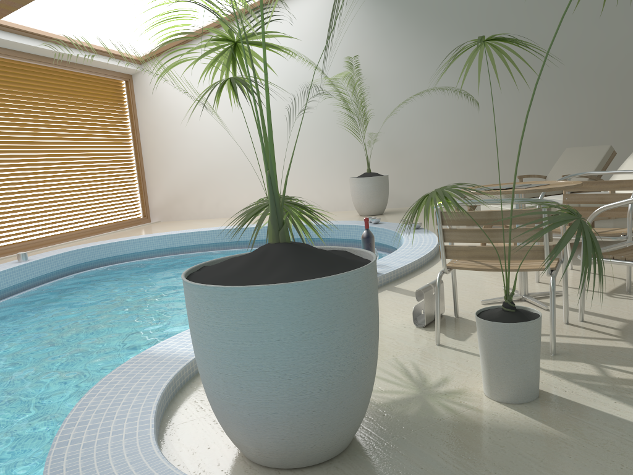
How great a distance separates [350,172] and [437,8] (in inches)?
125

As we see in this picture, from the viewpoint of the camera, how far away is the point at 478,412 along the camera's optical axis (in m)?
2.05

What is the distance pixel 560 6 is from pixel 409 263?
6.64 m

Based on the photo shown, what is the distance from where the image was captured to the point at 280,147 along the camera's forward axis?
10471mm

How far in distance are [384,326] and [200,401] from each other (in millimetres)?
1213

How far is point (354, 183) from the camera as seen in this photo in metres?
9.00

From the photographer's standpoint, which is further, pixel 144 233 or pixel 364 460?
pixel 144 233

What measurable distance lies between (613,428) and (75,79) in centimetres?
1019

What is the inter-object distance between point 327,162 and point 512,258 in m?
7.78

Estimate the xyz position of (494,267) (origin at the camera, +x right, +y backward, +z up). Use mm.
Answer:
(921, -2840, -155)

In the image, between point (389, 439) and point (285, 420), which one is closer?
point (285, 420)

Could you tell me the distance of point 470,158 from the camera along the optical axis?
9.56 meters

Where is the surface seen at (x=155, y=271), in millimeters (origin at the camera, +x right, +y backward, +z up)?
(-2079, -7079, -443)

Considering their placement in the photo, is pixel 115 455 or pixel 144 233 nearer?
pixel 115 455

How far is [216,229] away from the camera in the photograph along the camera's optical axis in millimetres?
8368

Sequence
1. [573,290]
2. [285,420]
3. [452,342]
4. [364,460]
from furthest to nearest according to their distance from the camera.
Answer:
[573,290]
[452,342]
[364,460]
[285,420]

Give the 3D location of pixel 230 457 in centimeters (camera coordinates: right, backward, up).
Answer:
(-29, -188, -76)

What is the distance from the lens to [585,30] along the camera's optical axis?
877 cm

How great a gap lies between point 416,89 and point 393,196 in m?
1.93

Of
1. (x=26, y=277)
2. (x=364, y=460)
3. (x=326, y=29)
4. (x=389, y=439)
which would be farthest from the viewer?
(x=326, y=29)

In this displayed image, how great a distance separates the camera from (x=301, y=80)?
33.3 ft

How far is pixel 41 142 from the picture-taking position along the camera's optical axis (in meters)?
9.00

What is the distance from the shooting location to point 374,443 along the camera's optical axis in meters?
1.89
